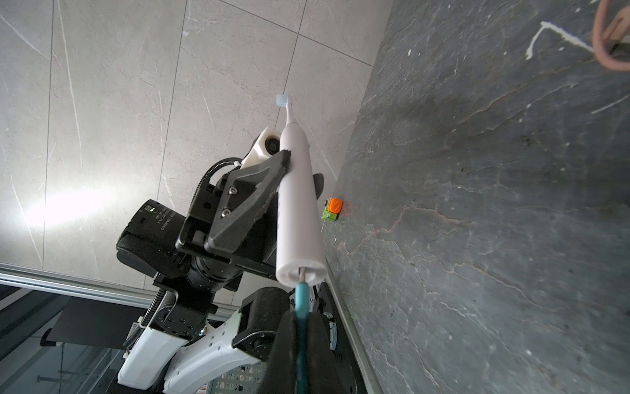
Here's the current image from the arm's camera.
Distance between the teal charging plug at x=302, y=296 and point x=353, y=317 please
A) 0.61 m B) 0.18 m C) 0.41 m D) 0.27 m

D) 0.27 m

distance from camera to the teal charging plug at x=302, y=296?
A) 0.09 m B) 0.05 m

A) 0.09 m

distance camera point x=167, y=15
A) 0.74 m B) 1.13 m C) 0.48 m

C) 0.48 m

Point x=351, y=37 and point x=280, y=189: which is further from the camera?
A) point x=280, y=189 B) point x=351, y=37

B) point x=351, y=37

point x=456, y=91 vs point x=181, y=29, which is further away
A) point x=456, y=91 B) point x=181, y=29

B) point x=181, y=29

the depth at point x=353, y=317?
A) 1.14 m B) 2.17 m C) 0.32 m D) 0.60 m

C) 0.32 m

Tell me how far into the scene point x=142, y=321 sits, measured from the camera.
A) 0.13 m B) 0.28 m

B) 0.28 m

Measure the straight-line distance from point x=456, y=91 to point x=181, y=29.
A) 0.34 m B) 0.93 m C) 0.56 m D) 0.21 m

C) 0.56 m

